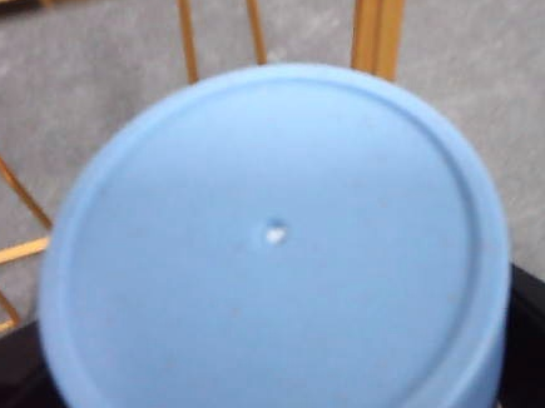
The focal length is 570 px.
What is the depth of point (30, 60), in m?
0.350
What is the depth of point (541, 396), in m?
0.101
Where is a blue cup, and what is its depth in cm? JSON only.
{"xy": [277, 263], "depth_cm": 7.3}
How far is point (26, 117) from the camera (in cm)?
32.2
